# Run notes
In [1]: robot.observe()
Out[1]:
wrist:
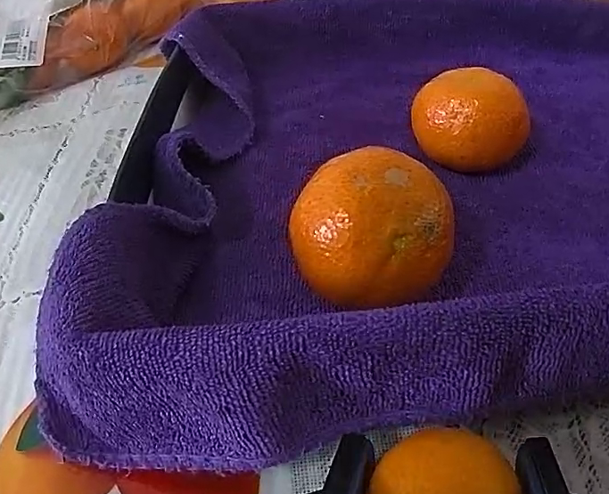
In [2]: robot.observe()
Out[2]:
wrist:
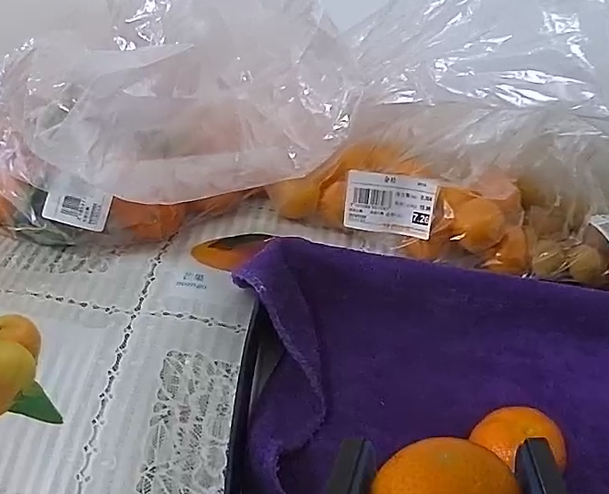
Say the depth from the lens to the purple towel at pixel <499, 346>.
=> 27.5 cm
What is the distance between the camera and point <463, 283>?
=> 27.3 cm
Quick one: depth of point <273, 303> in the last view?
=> 24.0 cm
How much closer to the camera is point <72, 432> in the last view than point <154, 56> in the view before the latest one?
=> 10.0 cm
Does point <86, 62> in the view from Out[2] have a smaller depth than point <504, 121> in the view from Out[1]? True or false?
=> false
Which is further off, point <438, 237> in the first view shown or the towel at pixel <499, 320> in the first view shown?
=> point <438, 237> in the first view shown
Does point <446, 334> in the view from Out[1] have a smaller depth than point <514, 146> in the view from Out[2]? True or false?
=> true
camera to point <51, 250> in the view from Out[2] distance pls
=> 30.5 cm
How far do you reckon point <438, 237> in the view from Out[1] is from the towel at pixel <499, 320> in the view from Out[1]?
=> 3.4 cm
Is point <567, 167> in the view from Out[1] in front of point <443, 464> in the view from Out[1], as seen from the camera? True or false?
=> false
